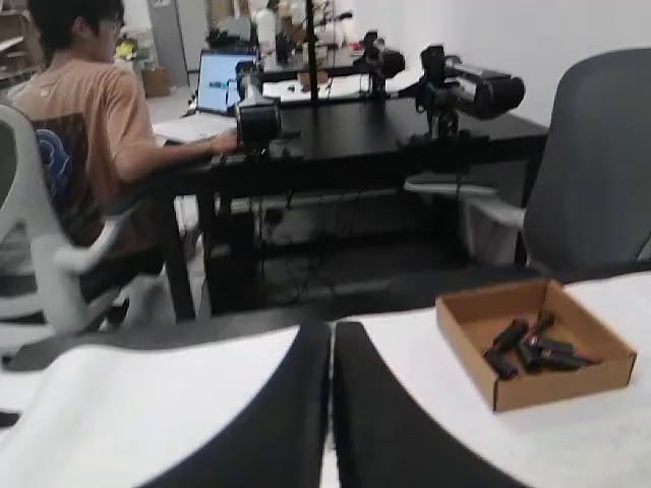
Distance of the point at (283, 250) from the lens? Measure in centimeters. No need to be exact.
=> 242
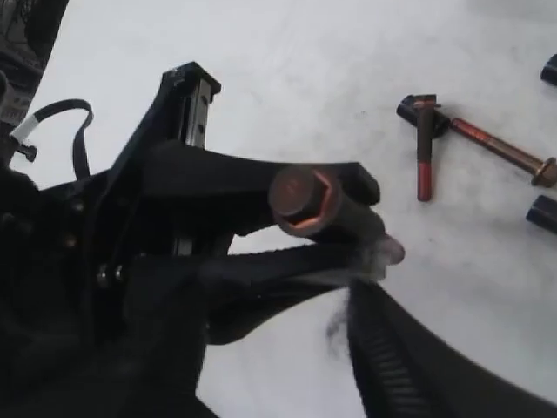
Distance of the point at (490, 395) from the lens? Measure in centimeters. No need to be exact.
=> 7
